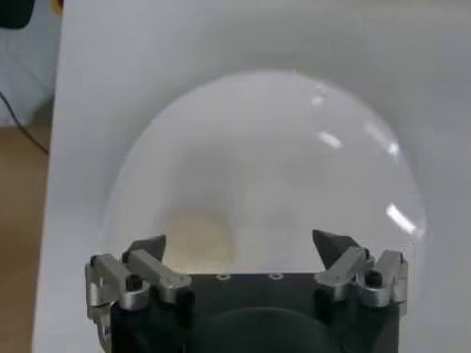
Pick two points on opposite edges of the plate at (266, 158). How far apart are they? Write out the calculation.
Real span ≈ 29.1 cm
Opposite edges: (120, 173), (410, 169)
Span in the image = √((410 - 120)² + (173 - 169)²) = 290 px
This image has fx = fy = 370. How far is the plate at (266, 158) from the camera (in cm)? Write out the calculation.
Distance = focal length · real span / span in the image = 370 · 29.1 / 290 = 37.1 cm
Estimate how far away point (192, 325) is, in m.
0.133
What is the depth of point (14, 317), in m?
1.061
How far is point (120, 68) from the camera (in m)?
0.351
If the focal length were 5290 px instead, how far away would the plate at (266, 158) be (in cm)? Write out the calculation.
Distance = focal length · real span / span in the image = 5290 · 29.1 / 290 = 530.8 cm
